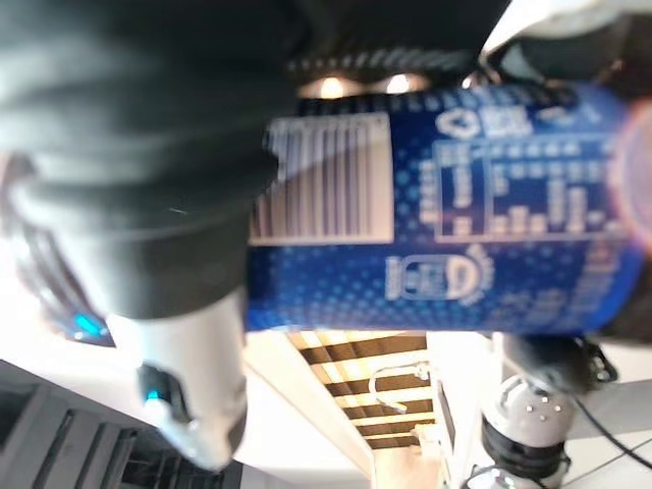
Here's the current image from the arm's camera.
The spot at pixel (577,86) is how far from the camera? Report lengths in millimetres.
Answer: 79 millimeters
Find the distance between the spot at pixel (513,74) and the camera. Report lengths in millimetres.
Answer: 87 millimeters
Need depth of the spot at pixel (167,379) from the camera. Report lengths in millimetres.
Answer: 78 millimeters
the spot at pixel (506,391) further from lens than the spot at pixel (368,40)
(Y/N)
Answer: Y
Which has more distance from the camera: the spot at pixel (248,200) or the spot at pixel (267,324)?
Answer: the spot at pixel (267,324)
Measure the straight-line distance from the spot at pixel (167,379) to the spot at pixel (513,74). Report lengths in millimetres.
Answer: 120 millimeters
